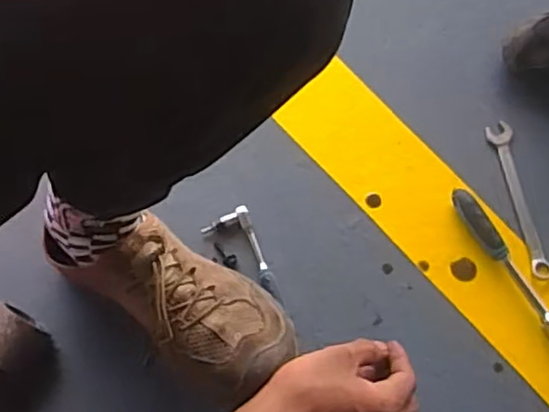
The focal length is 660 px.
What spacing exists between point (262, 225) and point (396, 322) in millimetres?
167

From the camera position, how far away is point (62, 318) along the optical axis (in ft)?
2.203

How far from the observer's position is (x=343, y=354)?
0.539 metres

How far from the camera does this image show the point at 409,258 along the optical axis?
682 mm

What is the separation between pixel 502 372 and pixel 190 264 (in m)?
0.319

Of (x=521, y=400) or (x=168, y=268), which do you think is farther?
(x=521, y=400)

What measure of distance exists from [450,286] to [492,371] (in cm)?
9.1

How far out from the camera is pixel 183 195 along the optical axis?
27.44 inches

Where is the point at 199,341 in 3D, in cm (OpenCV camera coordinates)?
(-6.2, 11.3, 55.6)

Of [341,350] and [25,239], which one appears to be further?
[25,239]

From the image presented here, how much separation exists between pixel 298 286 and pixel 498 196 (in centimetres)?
22.9

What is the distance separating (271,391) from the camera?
1.694ft

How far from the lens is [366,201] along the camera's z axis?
703mm

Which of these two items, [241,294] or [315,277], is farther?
[315,277]

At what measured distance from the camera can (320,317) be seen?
66.3 centimetres

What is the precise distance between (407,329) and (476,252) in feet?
0.353

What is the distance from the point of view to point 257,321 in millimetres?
565

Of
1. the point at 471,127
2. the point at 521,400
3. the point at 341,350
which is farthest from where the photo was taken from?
the point at 471,127

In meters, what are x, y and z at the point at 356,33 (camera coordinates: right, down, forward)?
(0.093, -0.195, 0.752)

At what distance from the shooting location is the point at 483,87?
73.0 cm

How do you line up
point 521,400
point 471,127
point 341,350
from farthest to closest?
1. point 471,127
2. point 521,400
3. point 341,350

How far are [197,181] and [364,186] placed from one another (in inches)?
7.01

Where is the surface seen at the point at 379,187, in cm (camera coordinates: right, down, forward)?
(11.2, -1.9, 70.5)
